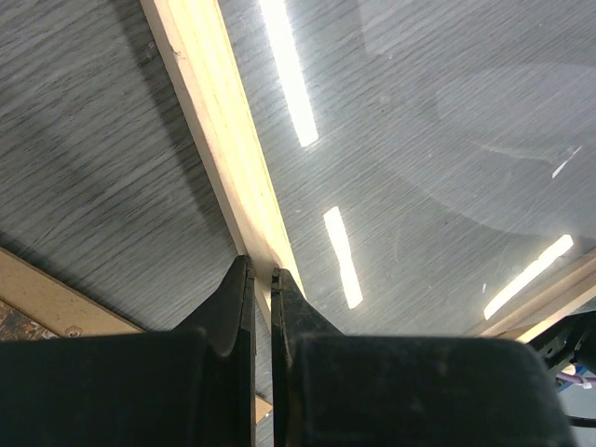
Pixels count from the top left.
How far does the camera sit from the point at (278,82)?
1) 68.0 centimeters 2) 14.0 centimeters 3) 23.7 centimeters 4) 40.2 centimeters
2
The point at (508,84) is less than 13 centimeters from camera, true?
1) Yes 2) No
2
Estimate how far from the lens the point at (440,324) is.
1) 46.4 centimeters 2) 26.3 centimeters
2
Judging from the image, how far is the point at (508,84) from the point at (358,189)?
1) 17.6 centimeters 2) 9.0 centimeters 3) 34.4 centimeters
2
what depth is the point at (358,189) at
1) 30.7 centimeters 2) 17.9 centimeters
2
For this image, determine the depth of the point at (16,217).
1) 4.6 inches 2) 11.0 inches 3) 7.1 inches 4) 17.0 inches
1
